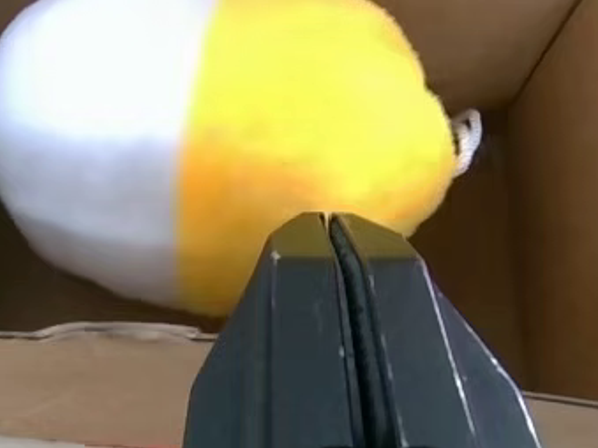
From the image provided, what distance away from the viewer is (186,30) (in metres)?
0.137

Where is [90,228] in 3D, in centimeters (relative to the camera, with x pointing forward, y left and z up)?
(13.5, 4.1, -0.1)

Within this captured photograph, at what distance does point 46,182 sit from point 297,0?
6.4cm

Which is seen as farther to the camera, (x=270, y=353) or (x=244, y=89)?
(x=244, y=89)

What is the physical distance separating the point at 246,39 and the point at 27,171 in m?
0.050

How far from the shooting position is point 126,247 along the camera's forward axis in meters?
0.135

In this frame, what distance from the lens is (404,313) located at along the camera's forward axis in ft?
0.221

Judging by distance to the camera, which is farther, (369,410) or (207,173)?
(207,173)

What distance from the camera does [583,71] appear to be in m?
0.173

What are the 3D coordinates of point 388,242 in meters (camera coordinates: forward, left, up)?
(0.080, -0.010, -0.002)

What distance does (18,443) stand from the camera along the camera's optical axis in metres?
0.161

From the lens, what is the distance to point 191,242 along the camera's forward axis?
0.429ft

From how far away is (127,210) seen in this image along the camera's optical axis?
131 mm

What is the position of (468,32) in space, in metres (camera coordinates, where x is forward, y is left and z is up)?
(0.187, -0.046, 0.052)

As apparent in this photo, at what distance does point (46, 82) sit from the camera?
134 millimetres

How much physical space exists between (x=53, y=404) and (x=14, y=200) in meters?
0.041

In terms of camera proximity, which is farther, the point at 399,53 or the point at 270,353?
the point at 399,53

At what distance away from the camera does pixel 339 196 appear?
127 millimetres

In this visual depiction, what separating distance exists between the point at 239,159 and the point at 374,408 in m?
0.072

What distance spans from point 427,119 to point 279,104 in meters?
0.034
